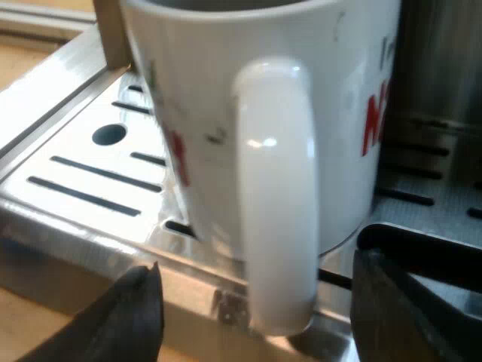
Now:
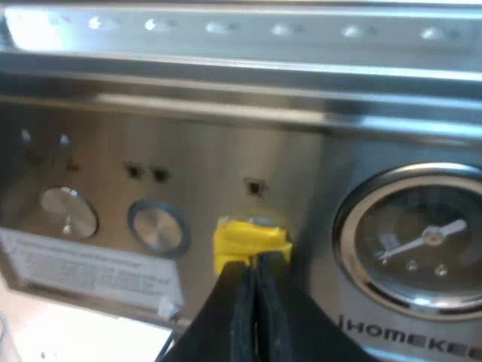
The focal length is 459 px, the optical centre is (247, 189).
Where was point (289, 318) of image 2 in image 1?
on the gripper
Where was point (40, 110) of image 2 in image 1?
out of view
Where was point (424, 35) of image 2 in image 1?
out of view
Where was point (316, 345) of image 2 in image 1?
on the gripper
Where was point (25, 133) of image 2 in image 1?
out of view
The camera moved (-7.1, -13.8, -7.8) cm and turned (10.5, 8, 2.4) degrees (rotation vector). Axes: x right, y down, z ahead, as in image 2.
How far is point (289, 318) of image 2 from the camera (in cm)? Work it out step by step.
Same point in image 1: it moves with the camera, so can't triangulate
Depth by eye ≈ 8.4 cm
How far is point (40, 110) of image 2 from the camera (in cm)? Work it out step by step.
Same point in image 1: out of view, so can't triangulate
Depth by eye ≈ 11.6 cm
